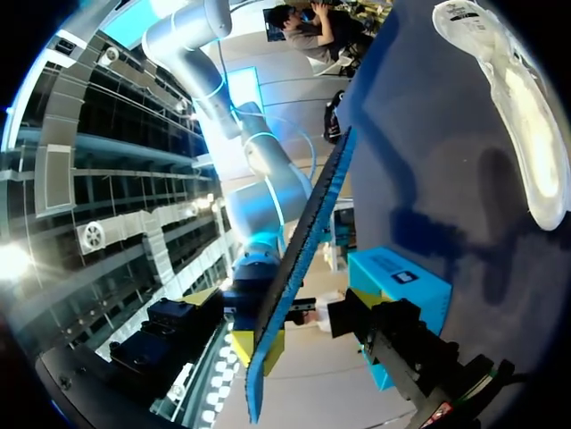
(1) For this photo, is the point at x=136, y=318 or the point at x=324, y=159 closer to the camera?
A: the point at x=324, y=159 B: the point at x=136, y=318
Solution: A
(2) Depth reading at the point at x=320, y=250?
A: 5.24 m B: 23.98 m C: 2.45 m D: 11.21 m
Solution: C
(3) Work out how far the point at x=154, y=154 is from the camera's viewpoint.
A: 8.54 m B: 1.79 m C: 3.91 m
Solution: C
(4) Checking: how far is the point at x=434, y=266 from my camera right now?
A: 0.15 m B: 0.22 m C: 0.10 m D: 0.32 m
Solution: D
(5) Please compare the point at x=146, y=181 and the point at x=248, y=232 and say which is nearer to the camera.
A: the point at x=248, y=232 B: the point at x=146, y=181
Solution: A
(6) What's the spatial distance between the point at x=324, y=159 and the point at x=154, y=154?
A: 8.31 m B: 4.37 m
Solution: B
